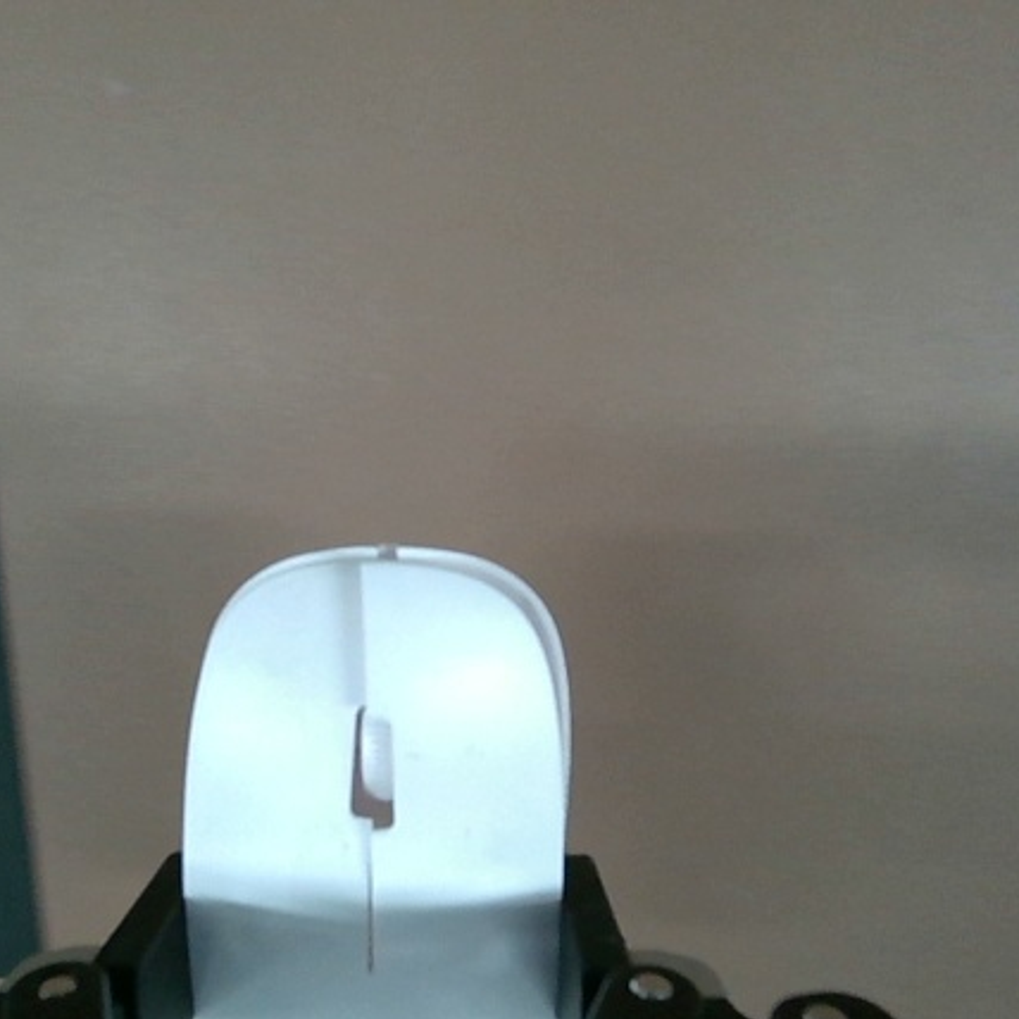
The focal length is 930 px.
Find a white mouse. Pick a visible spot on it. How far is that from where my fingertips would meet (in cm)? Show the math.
Where the fingertips would meet: pixel (378, 930), depth ≈ 16.4 cm
White mouse: pixel (377, 767), depth ≈ 12.9 cm
Forward = object depth − fingertip depth = 12.9 − 16.4 = -3.5 cm
Right of the fingertips ≈ 0.2 cm
Down from the fingertips ≈ -3.6 cm
Total distance = √(forward² + right² + down²) = √((-3.5)² + 0.2² + (-3.6)²) = 5.0 cm
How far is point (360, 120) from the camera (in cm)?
24.1
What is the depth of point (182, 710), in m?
0.28
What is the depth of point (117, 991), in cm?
11.9
